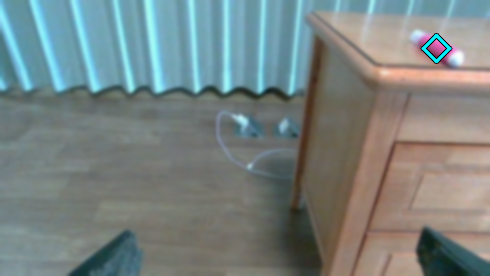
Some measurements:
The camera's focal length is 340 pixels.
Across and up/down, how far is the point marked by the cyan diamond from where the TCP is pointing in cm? Right by 22.0 centimetres, up by 0.3 centimetres
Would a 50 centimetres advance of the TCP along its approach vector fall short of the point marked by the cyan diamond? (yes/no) No
